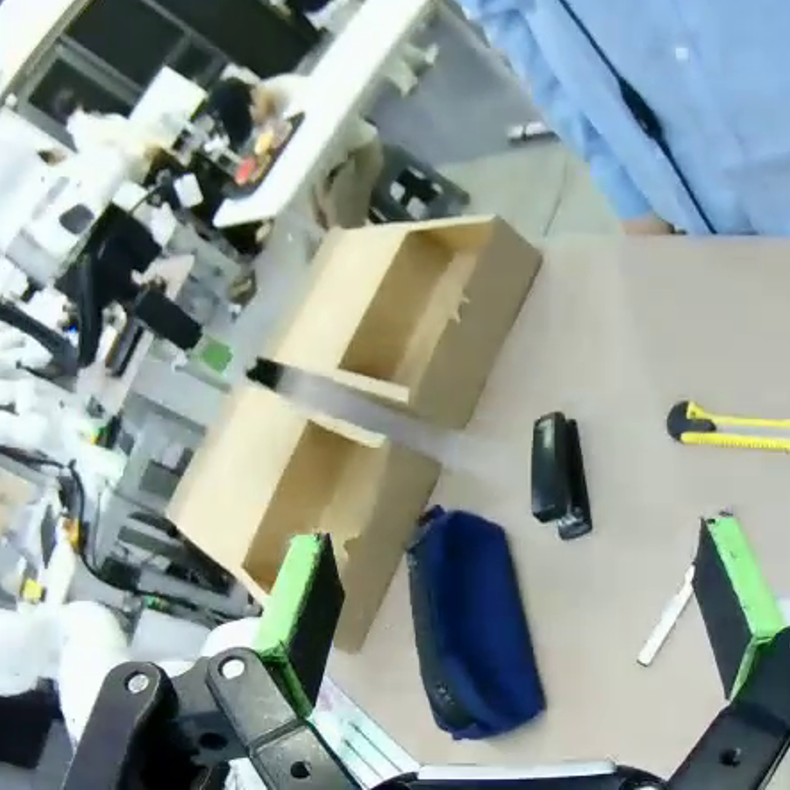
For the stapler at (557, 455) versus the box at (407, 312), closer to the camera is the stapler.
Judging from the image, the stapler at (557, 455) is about 11.7 centimetres long.
